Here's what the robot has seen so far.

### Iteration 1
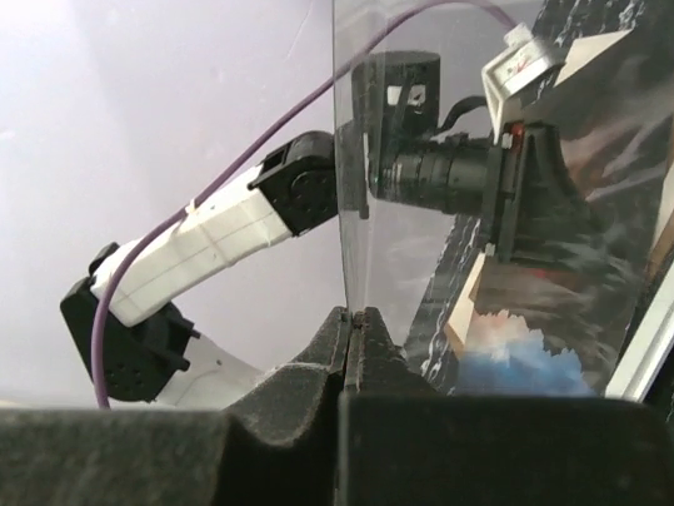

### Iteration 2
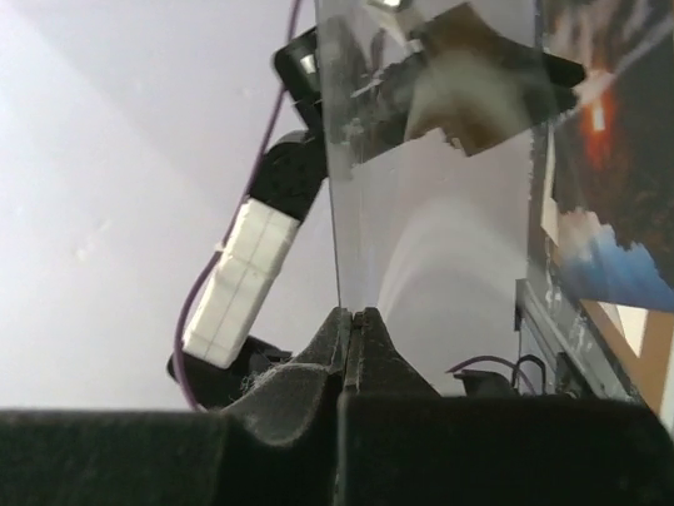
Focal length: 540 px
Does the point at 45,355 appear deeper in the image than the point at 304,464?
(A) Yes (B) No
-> A
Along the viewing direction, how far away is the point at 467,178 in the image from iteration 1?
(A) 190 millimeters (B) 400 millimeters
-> B
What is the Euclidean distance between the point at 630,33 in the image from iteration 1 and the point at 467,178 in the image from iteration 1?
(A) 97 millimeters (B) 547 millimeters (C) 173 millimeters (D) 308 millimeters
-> D
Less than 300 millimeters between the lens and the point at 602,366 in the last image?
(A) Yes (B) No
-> B
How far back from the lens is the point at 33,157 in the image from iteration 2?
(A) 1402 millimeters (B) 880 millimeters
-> B
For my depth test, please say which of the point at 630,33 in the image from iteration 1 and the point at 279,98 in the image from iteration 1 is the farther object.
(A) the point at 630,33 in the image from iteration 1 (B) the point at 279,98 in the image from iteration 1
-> B
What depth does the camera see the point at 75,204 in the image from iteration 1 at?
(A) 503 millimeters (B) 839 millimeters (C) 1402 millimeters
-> B
